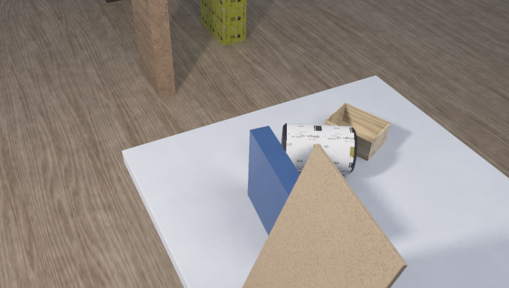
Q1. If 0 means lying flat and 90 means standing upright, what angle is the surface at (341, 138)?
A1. 21°.

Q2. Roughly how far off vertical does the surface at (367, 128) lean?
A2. 1°.

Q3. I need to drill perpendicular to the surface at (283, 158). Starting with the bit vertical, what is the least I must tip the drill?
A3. 0°.

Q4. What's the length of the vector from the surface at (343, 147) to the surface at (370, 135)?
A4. 14.0 centimetres.

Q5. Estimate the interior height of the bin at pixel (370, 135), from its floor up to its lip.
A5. 3.8 centimetres.

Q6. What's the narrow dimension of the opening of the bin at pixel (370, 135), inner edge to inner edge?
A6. 6.2 centimetres.

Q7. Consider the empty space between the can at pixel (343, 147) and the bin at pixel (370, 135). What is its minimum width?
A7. 0.5 centimetres.

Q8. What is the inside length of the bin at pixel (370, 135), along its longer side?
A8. 8.3 centimetres.

